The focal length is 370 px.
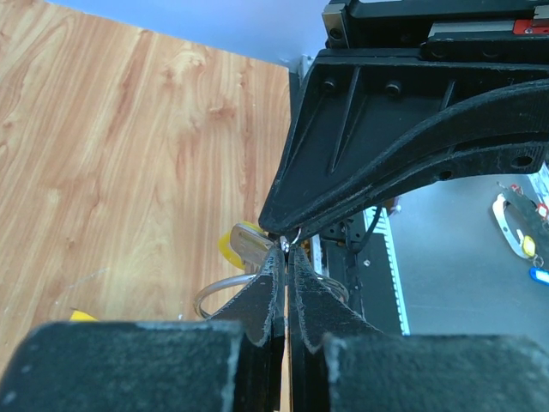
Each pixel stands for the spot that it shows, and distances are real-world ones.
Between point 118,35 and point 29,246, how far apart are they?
0.383 meters

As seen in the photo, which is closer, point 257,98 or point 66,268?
point 66,268

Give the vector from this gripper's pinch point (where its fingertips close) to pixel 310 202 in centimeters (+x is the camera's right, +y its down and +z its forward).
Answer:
(1.0, -2.0, 0.2)

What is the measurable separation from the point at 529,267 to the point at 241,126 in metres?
0.537

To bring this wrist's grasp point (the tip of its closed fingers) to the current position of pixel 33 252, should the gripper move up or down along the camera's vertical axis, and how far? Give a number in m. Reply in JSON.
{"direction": "down", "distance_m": 0.030}

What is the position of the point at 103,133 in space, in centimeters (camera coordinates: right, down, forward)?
(-22.5, -9.5, 49.7)

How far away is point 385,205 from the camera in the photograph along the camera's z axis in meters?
0.580

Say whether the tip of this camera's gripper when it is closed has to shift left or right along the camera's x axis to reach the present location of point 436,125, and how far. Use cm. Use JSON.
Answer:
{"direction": "right", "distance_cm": 5.4}

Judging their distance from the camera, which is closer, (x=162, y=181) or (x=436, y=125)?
(x=436, y=125)

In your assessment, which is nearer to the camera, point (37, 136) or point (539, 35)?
point (539, 35)

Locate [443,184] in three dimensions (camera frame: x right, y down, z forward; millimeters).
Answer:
(303, -38, 653)

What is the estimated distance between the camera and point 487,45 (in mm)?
128

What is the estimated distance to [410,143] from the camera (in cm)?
13.8

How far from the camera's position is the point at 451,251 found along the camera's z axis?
570mm

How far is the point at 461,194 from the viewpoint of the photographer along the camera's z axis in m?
0.654

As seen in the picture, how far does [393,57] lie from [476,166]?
58mm

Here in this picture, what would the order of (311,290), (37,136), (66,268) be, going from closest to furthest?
(311,290) < (66,268) < (37,136)

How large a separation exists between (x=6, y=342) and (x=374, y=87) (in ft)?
1.258

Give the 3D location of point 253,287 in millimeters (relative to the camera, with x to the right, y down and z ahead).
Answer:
(-5, 22, 99)

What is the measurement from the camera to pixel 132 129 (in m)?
0.515

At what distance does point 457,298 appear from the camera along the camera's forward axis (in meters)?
0.524

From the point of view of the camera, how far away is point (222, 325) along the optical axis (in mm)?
36

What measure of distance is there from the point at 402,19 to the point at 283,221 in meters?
0.095

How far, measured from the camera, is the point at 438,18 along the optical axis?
0.140m

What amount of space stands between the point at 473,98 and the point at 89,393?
14.1cm

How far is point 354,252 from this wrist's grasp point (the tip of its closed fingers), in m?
0.375

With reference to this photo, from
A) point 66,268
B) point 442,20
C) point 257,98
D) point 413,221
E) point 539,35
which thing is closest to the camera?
point 539,35
